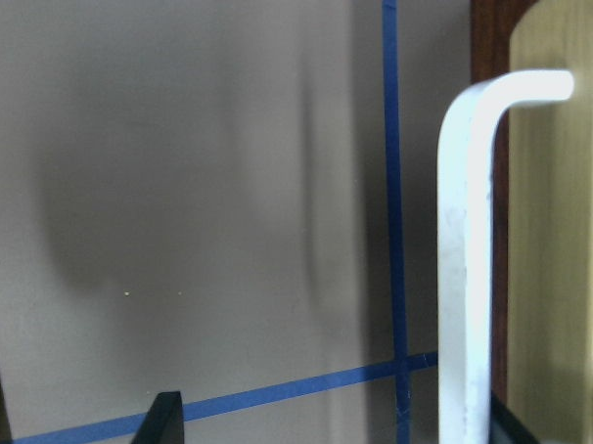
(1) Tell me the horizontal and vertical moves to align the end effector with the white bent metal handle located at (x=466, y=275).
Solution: 4.1 cm to the right, 4.9 cm up
